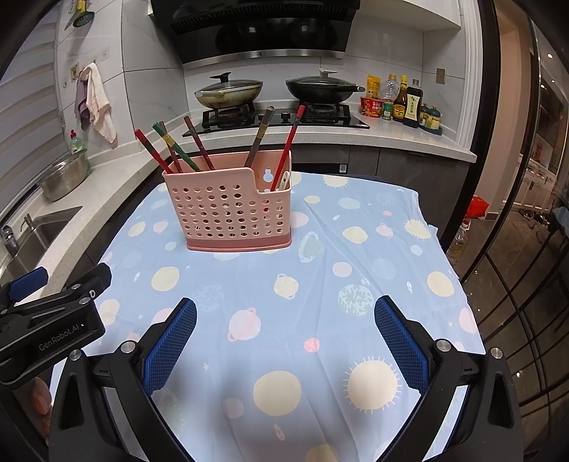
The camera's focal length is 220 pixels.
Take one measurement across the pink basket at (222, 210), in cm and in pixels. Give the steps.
Real size ≈ 15.9 cm
Edges: (224, 153), (232, 251)
Size in the image = √((232 − 224)² + (251 − 153)²) = 98 px
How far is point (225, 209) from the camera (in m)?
0.309
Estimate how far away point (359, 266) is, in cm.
32.9
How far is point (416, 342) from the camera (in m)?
0.066
